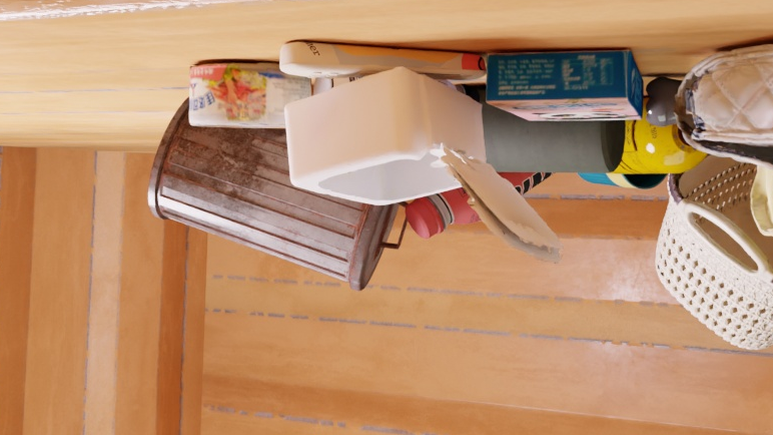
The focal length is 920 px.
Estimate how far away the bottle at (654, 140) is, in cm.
82.4
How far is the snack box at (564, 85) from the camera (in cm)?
61.4
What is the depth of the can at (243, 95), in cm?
65.8
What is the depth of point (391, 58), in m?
0.552
